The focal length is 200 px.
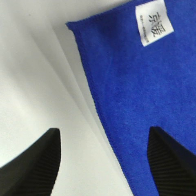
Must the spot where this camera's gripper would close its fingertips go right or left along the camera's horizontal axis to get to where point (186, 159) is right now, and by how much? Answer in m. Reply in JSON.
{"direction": "right", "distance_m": 0.032}

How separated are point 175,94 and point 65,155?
0.125 meters

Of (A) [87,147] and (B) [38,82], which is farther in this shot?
(A) [87,147]

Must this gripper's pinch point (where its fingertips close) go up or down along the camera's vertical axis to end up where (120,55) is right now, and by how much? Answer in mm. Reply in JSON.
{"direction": "up", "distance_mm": 63}

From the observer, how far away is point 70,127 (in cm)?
19.4

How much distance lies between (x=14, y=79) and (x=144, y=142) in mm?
142

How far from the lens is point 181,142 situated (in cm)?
22.6

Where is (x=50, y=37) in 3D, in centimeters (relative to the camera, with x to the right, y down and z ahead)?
(-3.8, -4.8, 15.8)

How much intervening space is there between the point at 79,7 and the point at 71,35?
0.021 metres

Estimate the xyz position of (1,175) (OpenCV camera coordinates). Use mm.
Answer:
(-34, 27, 73)

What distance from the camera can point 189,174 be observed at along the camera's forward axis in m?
0.072

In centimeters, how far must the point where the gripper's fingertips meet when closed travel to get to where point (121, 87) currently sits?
7.5

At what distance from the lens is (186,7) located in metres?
0.166

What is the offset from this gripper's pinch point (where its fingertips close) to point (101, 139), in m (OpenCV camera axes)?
(0.000, 0.015, 0.083)

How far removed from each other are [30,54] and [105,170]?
14.2 cm

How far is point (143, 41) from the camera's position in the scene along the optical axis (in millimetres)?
166

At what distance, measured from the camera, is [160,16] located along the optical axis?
159mm

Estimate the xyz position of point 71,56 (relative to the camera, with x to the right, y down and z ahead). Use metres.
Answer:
(-0.022, -0.034, 0.168)

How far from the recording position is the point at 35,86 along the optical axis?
0.172 m

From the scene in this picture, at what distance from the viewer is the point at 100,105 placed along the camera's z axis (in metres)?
0.188

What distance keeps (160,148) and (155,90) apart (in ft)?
0.336

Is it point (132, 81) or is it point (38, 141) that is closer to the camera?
point (38, 141)

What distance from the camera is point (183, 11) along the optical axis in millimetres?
168

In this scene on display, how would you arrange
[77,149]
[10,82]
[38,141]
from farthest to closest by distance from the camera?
[77,149] > [10,82] > [38,141]

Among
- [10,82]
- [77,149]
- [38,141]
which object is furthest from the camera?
[77,149]

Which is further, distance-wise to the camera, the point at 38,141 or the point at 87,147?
the point at 87,147

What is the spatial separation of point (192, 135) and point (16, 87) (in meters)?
0.188
